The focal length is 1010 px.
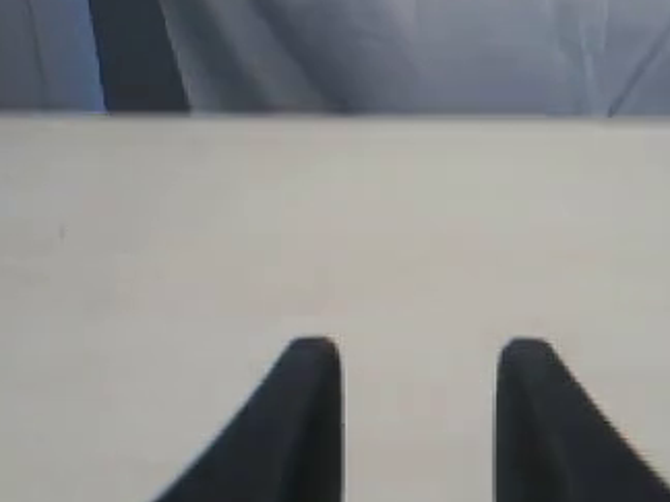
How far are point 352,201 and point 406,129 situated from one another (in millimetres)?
103

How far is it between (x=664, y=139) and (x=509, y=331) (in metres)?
0.238

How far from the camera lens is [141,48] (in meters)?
0.882

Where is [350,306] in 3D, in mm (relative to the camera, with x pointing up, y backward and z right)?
(-27, -498, 8)

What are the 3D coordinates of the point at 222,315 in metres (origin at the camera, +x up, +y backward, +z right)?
(-0.030, -0.498, -0.053)

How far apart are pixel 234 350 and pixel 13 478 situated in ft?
0.347

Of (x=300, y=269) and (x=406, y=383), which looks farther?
(x=300, y=269)

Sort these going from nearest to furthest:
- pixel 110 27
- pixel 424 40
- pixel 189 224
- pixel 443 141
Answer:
pixel 189 224 < pixel 443 141 < pixel 424 40 < pixel 110 27

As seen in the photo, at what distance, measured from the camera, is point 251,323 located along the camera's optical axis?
19.31 inches

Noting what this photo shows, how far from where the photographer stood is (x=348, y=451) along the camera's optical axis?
1.367 feet

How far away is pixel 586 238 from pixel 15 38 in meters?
0.544

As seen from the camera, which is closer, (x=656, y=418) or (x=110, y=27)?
(x=656, y=418)

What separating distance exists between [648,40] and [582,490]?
747mm

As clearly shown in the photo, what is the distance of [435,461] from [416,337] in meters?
0.079

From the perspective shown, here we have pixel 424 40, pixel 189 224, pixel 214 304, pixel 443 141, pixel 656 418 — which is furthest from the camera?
pixel 424 40

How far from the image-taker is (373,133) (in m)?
0.662

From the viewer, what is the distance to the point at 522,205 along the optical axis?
575 mm

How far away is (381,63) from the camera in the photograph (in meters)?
0.816

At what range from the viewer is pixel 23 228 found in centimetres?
57.5

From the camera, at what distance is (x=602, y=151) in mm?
629

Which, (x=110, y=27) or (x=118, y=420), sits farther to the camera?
(x=110, y=27)

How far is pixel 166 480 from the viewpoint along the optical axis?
0.409 meters

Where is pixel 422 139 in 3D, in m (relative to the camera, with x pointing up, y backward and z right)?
(0.072, -0.654, 0.057)
